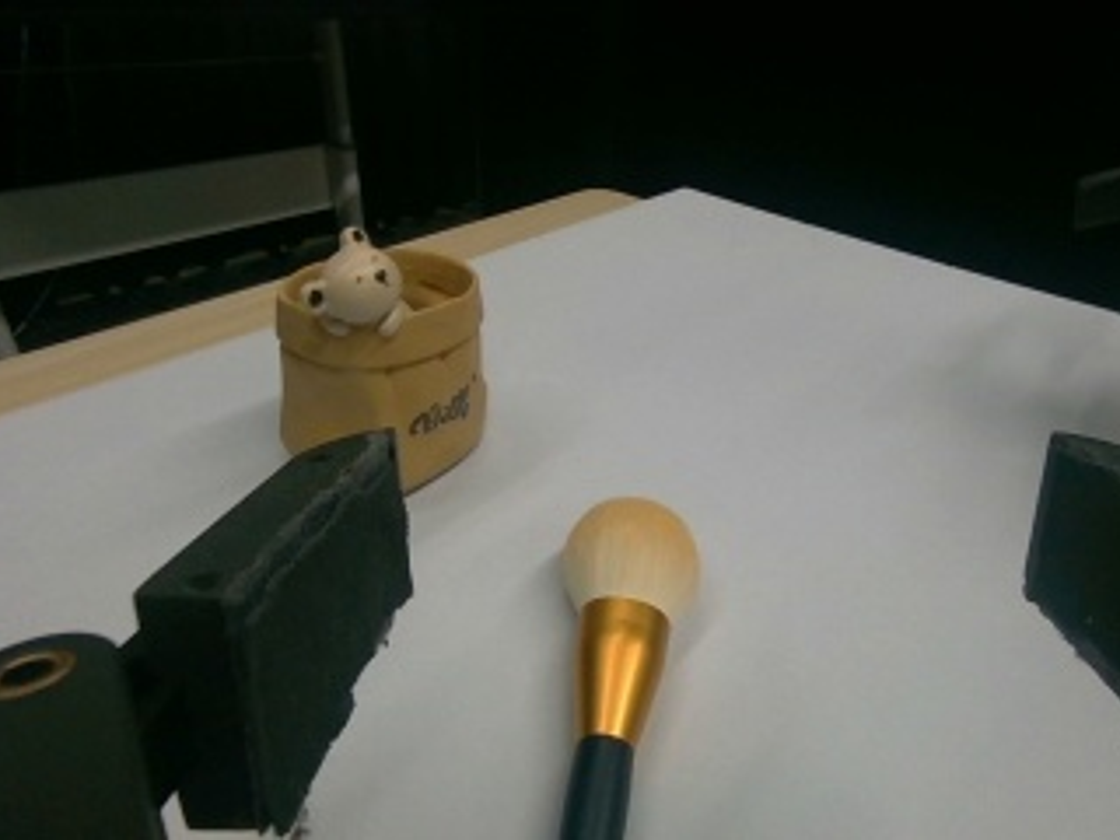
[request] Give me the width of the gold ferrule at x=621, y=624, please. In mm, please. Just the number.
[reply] 24
